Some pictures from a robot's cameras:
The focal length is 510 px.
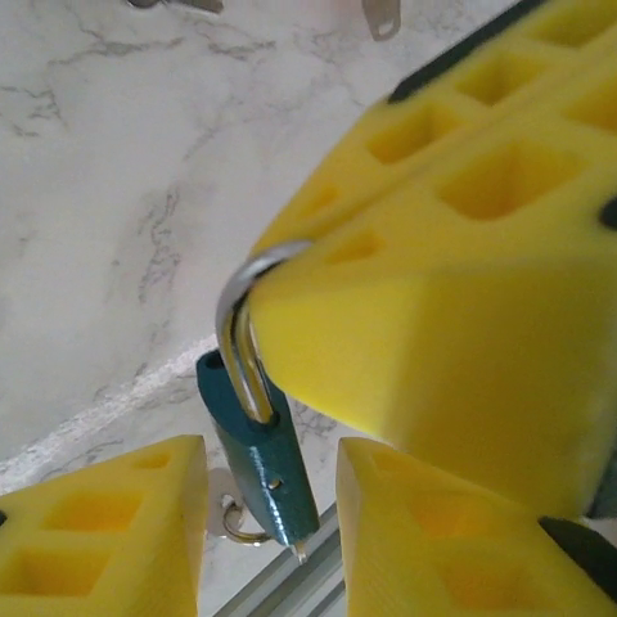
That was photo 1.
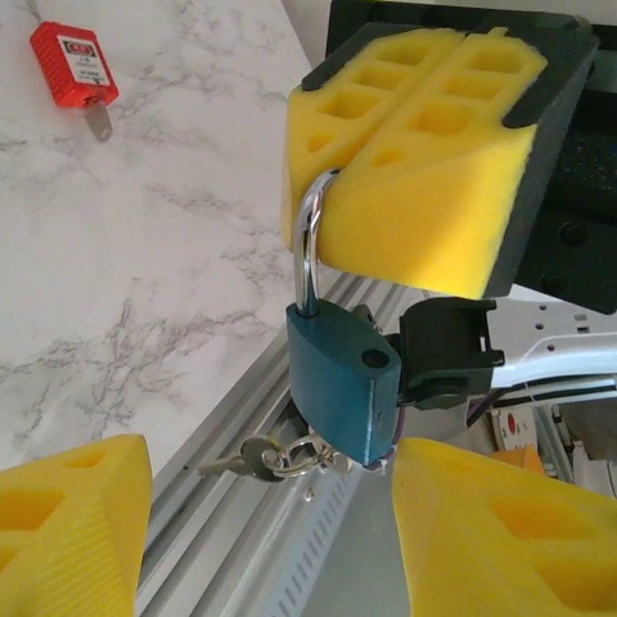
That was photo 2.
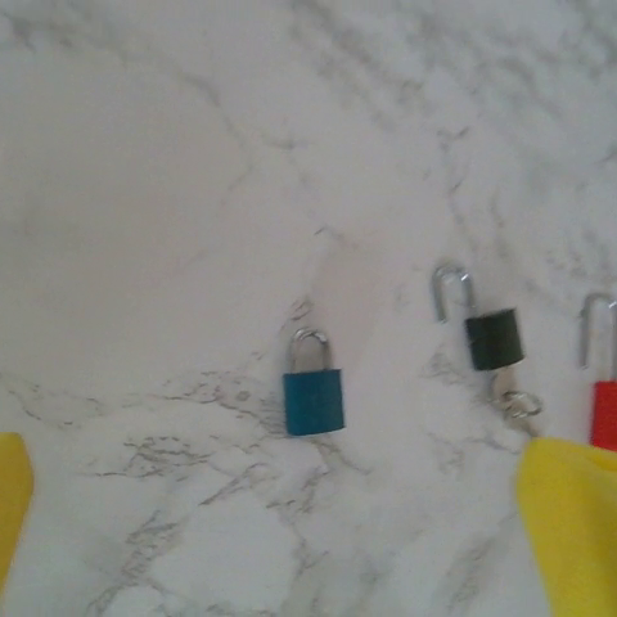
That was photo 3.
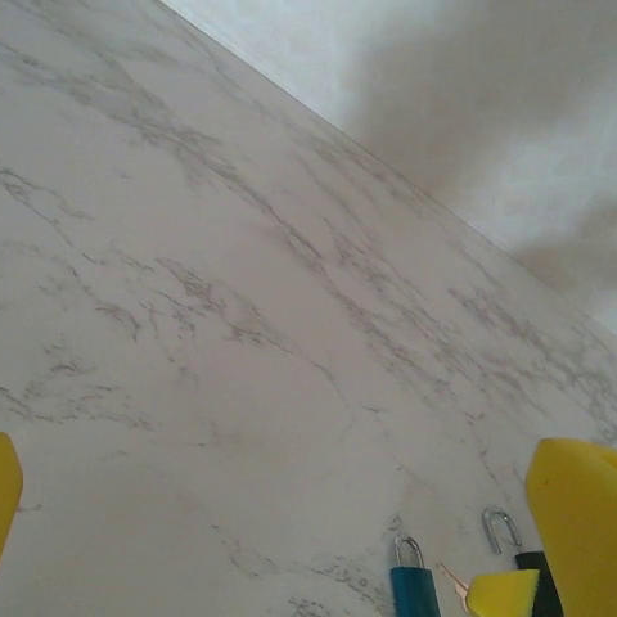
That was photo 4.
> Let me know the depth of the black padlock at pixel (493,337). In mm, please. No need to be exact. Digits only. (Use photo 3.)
258
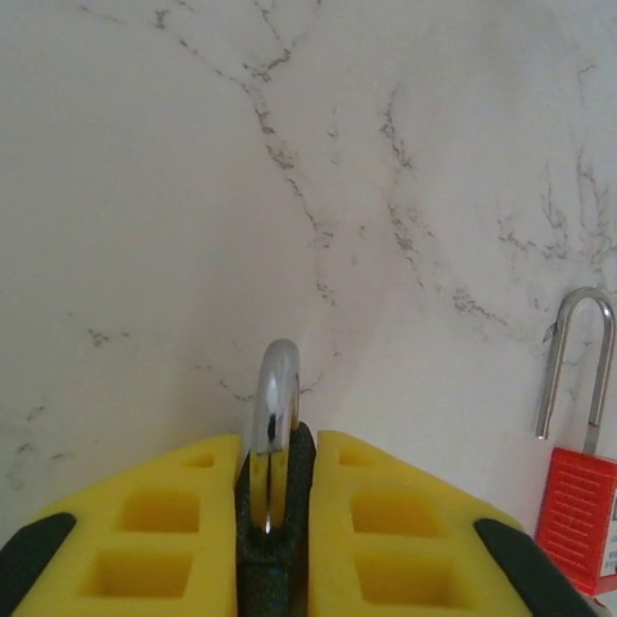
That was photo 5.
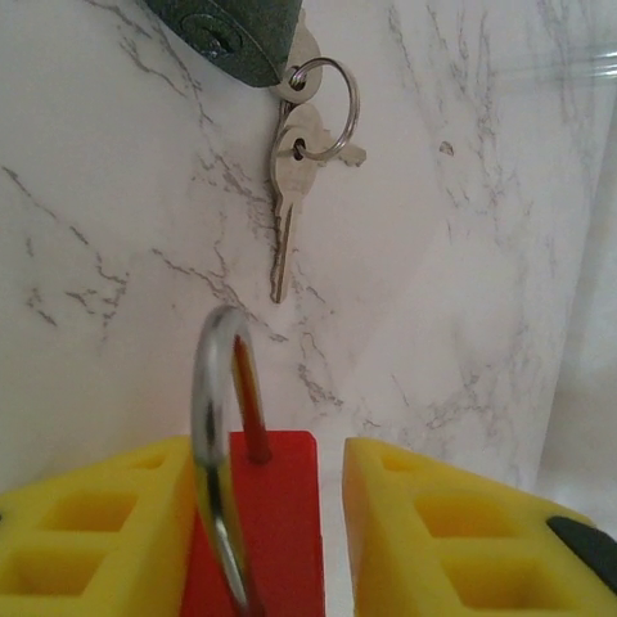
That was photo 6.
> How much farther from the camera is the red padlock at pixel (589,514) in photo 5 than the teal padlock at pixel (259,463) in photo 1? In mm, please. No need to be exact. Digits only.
89
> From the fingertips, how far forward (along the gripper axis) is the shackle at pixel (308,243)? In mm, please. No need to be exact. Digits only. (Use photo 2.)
14
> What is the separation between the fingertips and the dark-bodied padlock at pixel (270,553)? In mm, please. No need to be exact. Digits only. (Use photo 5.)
28
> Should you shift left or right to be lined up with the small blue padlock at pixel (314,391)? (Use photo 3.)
right
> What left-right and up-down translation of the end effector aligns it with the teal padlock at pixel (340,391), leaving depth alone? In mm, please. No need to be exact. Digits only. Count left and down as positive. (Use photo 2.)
[-12, -15]
